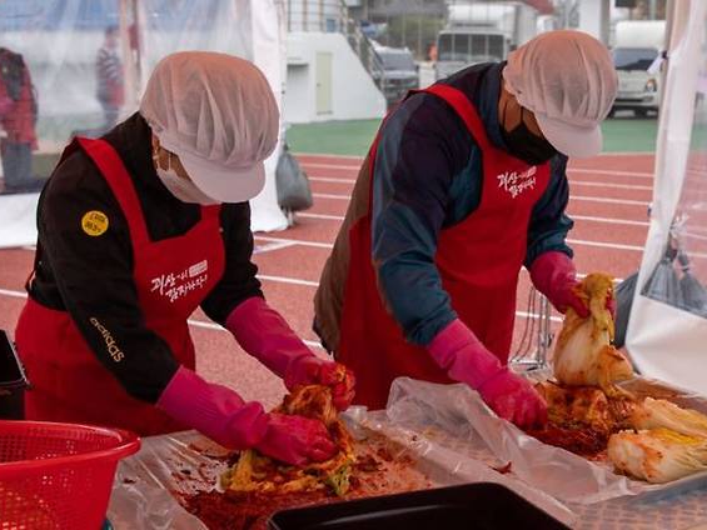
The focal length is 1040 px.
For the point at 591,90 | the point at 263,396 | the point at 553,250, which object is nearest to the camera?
the point at 591,90

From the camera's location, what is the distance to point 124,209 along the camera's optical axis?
2043mm

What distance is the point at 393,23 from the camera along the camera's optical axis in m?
22.8

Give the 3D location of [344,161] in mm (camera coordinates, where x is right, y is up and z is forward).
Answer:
(-123, 1452, 14696)

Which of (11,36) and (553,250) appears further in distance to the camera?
(11,36)

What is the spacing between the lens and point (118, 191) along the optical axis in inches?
80.6

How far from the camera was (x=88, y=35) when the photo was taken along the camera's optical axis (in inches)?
335

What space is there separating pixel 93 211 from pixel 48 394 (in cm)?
53

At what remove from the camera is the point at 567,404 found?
2303 mm

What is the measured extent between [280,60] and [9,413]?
7.08 metres

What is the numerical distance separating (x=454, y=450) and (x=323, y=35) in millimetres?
18768

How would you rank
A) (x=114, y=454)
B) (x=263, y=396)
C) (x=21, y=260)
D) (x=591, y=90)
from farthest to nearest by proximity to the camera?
1. (x=21, y=260)
2. (x=263, y=396)
3. (x=591, y=90)
4. (x=114, y=454)

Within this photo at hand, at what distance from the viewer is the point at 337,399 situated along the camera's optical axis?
6.83 feet

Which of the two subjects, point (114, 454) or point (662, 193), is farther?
point (662, 193)

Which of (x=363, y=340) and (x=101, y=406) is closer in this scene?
(x=101, y=406)

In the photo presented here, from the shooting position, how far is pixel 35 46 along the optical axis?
8.49 m

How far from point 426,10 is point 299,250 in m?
15.0

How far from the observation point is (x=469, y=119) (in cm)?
249

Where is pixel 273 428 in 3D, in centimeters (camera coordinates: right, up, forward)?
(-15, -30, 194)

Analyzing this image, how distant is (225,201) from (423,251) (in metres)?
0.56

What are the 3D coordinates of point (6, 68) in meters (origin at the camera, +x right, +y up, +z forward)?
(-2.79, 1.59, 8.43)

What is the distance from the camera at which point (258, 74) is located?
6.62ft

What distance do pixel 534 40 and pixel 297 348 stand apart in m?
0.89
